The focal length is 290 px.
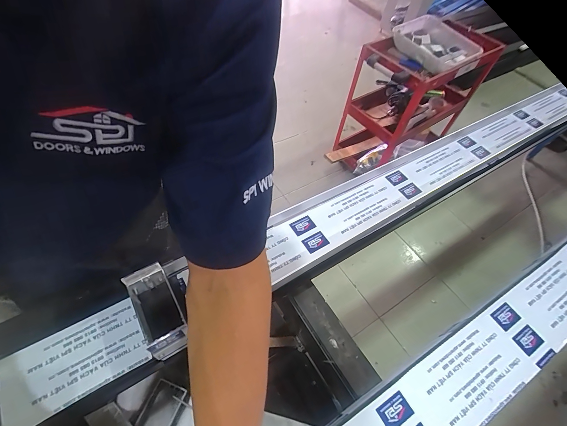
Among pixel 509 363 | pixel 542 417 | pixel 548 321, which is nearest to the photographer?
pixel 509 363

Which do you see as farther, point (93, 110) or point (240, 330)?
point (240, 330)

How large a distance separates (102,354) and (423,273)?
4.702 ft

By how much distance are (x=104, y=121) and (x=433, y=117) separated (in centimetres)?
178.2

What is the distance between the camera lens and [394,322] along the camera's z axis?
4.235ft

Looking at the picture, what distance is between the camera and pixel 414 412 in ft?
1.24

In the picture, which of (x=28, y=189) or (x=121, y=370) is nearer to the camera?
(x=28, y=189)

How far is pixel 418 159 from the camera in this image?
0.66m

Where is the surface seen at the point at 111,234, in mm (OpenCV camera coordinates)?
(-209, 26, 349)

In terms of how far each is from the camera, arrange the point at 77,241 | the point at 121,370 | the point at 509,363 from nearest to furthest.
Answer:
1. the point at 77,241
2. the point at 121,370
3. the point at 509,363

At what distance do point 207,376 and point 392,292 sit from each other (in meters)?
1.32

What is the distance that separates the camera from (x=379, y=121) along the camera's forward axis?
1.58m

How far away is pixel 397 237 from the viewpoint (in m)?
1.56

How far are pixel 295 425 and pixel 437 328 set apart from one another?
1.09 meters

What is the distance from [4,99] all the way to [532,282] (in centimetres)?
69.9

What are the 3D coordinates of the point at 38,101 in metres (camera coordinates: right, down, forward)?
(-0.146, -0.067, 0.171)

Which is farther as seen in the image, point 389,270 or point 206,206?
point 389,270

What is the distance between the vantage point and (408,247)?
1.53 meters

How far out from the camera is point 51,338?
1.307ft

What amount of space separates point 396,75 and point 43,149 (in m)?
1.36

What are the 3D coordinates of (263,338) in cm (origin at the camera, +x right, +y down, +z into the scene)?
(-1.9, 11.9, 27.2)

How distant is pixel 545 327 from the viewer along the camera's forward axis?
0.46m

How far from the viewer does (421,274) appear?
1.45m
